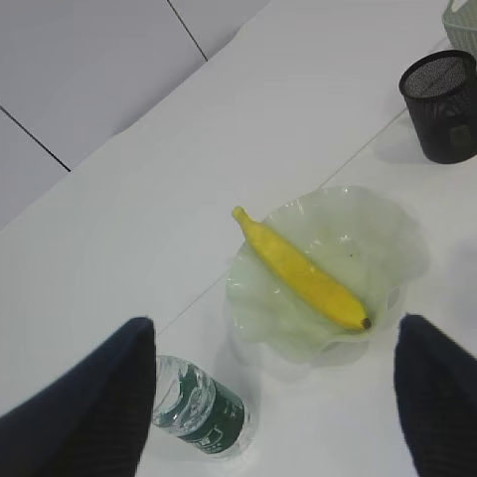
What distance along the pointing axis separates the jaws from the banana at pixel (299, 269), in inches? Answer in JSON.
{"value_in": 15.8}
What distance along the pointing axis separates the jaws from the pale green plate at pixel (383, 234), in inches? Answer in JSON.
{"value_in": 16.0}
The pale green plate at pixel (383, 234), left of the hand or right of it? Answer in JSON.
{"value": "right"}
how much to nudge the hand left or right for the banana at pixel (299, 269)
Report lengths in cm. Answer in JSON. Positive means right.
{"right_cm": 3.4}
